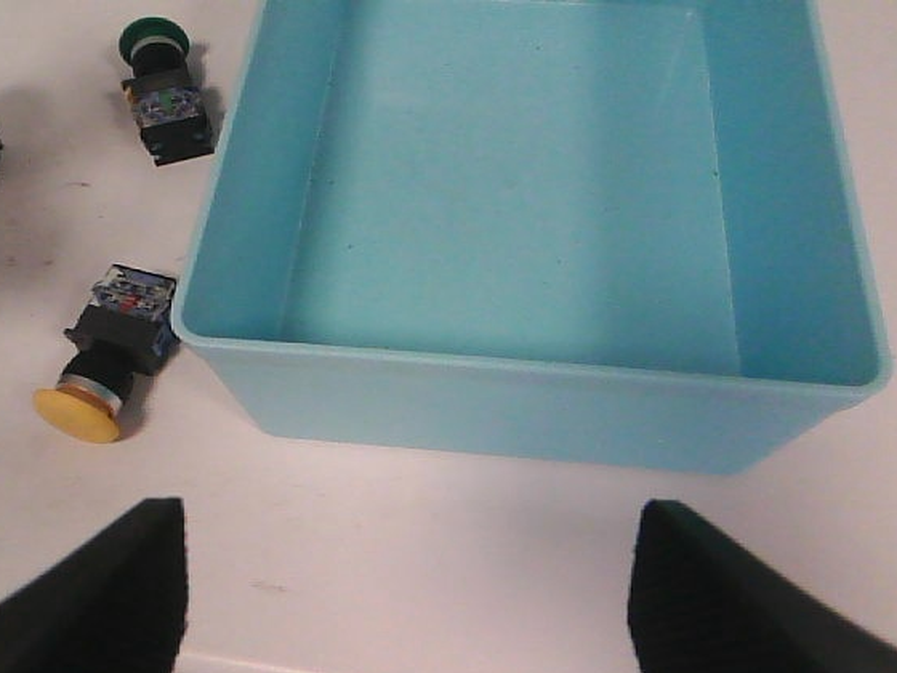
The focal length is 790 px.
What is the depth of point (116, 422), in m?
0.359
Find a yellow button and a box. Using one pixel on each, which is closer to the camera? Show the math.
Yellow button: pixel (79, 415), depth: about 33.2 cm
Box: pixel (522, 228), depth: about 40.3 cm
Compare the depths: 33.2 < 40.3
Answer: yellow button
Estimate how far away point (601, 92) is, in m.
0.445
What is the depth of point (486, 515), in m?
0.337
